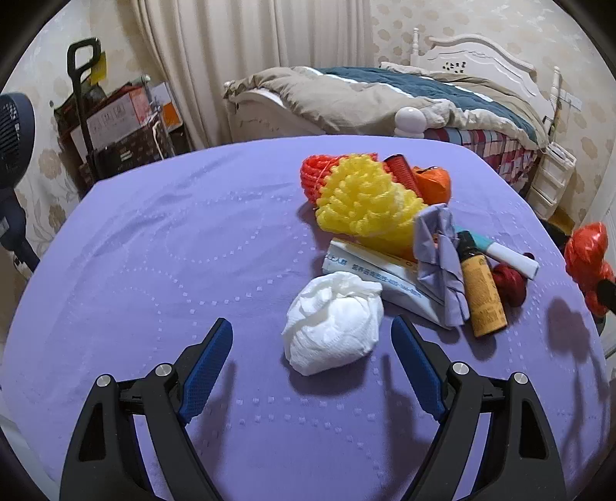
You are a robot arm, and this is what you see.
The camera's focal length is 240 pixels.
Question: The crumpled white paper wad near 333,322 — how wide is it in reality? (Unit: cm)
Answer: 5 cm.

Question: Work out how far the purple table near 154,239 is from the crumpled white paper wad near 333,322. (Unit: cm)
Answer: 20 cm.

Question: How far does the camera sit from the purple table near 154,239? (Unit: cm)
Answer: 20 cm.

